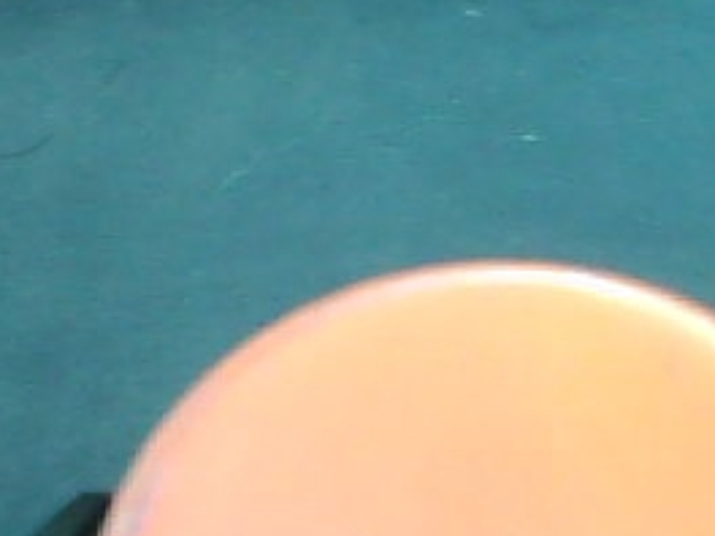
pixel (402, 383) depth (from camera) (cm)	10.0
pixel (6, 385) camera distance (cm)	56.7
pixel (418, 461) camera depth (cm)	9.4
pixel (17, 106) observed depth (cm)	70.8
nearer of pixel (618, 204) and pixel (532, 396)	pixel (532, 396)
